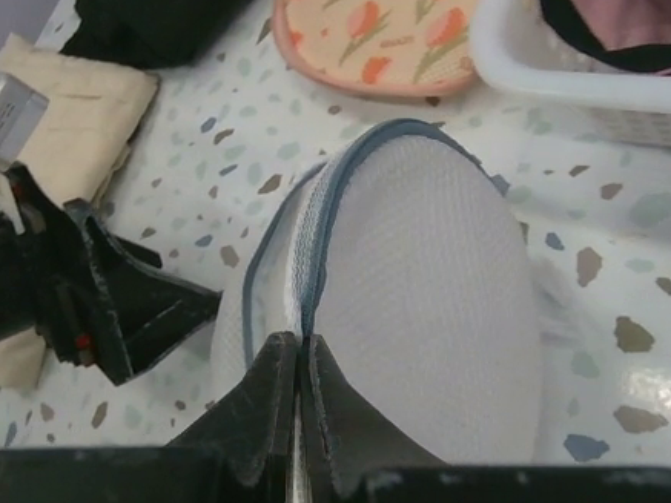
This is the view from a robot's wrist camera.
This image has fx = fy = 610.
**Question:** In this picture, how far from the camera is the surface at (22,401)? Round it.
**Answer:** 0.48 m.

**Question:** How far off is the surface at (106,152) from whoever took this picture? Round it.
**Answer:** 0.49 m.

**Question:** The surface at (154,305) is how far from the camera? Round it.
**Answer:** 0.33 m.

**Question:** Determine the distance from the surface at (106,152) to the surface at (553,59). Round it.
**Answer:** 0.36 m.

**Question:** If you stretched a string from the surface at (321,16) straight to the surface at (281,457), how long would it be? Round it.
**Answer:** 0.38 m.

**Question:** Looking at this photo, what's the depth of the surface at (321,16)? Round it.
**Answer:** 0.41 m.

